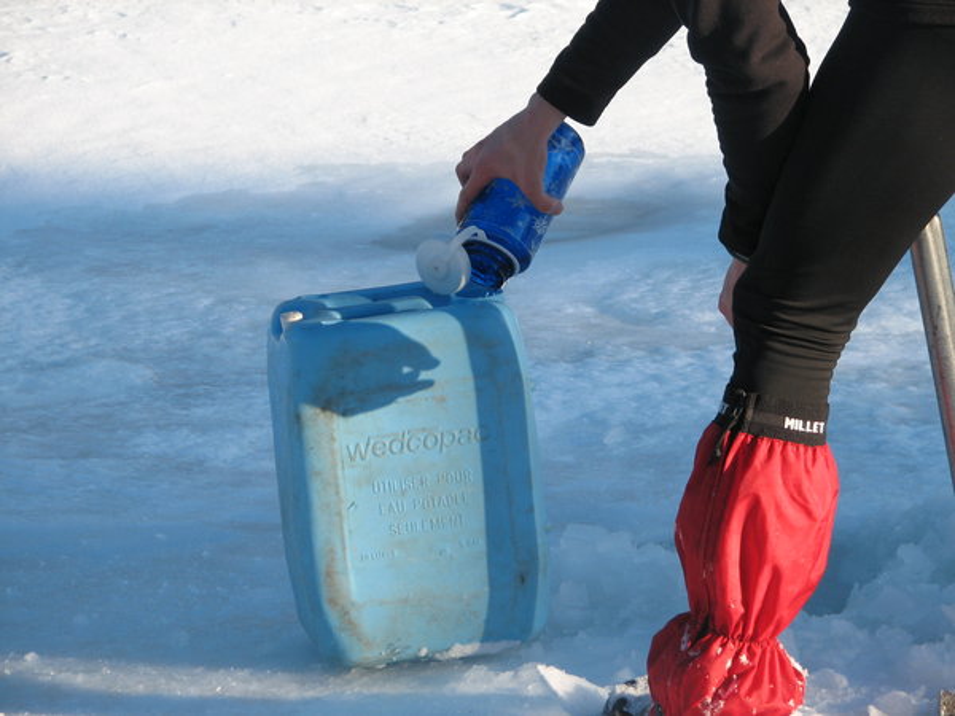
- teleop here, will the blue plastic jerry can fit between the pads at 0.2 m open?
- no
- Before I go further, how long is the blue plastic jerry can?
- approx. 0.39 m
